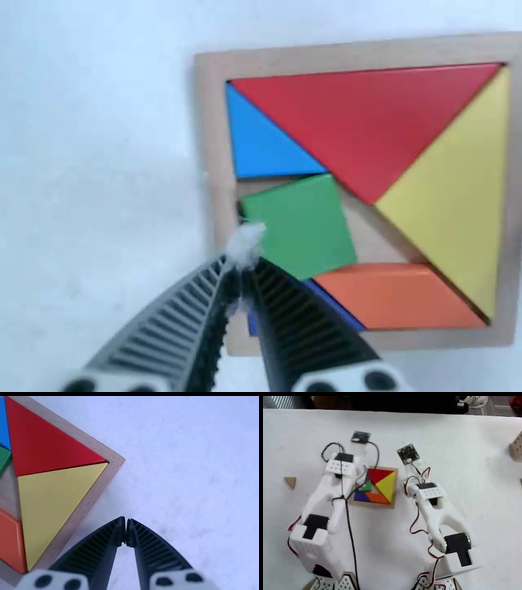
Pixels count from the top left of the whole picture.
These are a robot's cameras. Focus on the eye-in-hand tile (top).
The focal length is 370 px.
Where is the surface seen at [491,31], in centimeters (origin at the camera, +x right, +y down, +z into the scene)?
(8.6, -6.1, 13.6)

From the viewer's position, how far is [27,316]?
0.530ft

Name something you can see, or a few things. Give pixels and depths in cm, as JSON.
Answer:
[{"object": "green square", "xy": [303, 227], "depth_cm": 14.3}, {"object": "wooden tray", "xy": [210, 163], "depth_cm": 14.5}]

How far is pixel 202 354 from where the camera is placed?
0.088 m

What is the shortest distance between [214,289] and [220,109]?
69mm

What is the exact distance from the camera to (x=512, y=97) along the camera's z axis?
5.30 inches

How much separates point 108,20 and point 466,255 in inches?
6.44

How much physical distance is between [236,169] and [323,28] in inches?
2.41

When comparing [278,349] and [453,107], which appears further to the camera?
[453,107]

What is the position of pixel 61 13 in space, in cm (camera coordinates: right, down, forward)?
(-7.4, -6.7, 13.6)

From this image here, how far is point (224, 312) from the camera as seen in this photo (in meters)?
0.109

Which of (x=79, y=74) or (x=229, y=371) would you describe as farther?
(x=229, y=371)

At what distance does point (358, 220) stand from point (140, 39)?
0.110m

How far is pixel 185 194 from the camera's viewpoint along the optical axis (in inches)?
5.91

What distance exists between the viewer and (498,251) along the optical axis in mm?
147

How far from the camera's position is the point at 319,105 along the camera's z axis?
0.136 metres

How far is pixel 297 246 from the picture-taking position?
5.69 inches

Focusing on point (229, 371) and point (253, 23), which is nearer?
point (253, 23)
